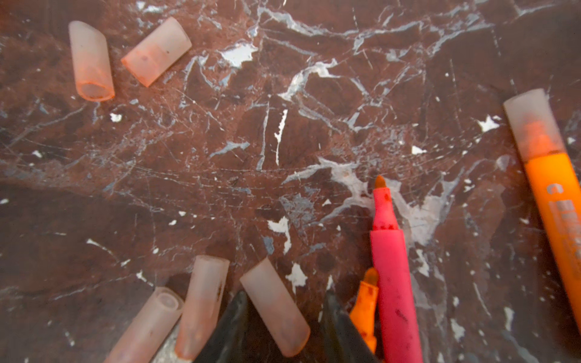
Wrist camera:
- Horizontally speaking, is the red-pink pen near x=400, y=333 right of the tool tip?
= Yes
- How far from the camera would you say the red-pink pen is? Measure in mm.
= 86
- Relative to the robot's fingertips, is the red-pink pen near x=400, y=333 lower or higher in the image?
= Lower
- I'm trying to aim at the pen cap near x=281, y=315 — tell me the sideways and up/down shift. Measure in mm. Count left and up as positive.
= [0, -7]
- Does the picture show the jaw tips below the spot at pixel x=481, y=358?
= No
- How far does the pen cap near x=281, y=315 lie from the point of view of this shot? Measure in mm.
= 96
